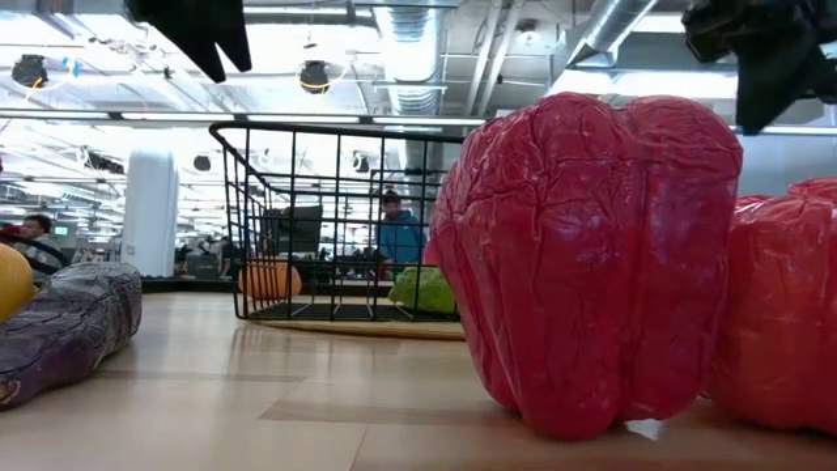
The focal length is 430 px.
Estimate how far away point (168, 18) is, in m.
0.391
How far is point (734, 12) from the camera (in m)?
0.384
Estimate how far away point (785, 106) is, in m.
0.360
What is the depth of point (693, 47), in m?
0.425
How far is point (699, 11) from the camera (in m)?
0.394
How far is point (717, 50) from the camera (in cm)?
42.4
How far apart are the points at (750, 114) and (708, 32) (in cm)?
10.8
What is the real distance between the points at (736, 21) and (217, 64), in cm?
48.9
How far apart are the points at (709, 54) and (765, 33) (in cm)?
9.1
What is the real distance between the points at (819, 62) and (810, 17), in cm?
3.8
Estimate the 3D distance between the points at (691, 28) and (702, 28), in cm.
1.2
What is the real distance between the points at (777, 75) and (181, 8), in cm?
51.7
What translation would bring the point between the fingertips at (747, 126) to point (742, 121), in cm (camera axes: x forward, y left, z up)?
-0.8, 1.0, 0.2
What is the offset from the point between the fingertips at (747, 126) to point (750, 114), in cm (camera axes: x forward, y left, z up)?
-1.3, 0.8, 0.7
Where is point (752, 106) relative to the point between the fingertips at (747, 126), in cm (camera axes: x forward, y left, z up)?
-1.4, 0.6, 1.3
